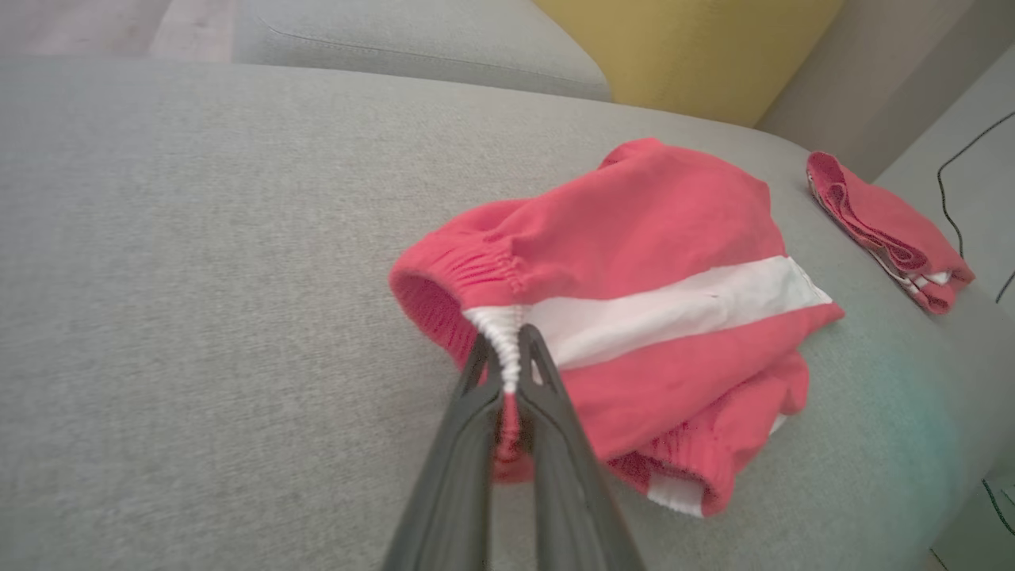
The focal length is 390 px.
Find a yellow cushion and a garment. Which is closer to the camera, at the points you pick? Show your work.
Yellow cushion: pixel (699, 58), depth ≈ 60.8 cm
Garment: pixel (632, 260), depth ≈ 16.3 cm
Comparison: 16.3 < 60.8
Closer: garment
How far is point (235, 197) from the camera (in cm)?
19.0
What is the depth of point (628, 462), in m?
0.145
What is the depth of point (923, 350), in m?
0.297
